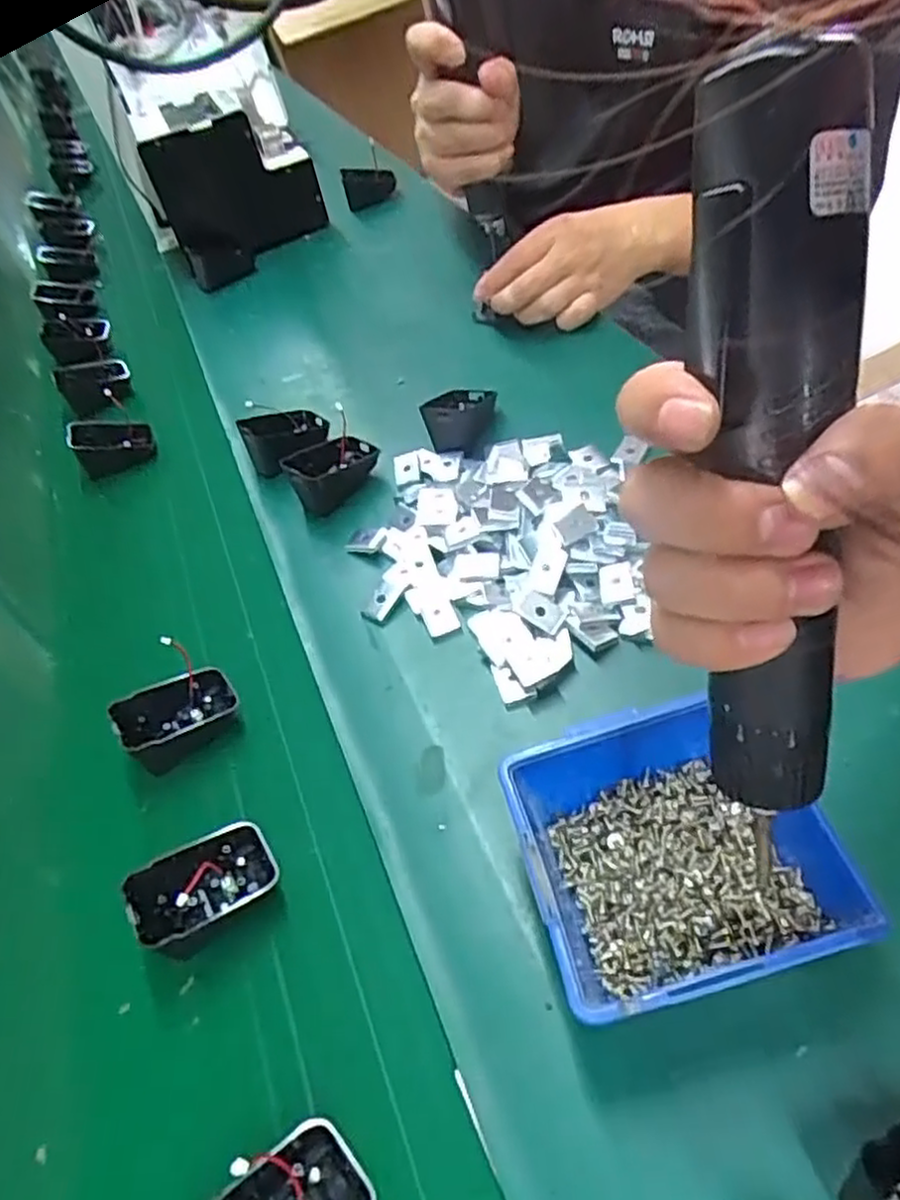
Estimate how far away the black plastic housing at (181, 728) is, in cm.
45.1
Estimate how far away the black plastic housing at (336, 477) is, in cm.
56.7
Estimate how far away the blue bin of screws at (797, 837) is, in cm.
32.2
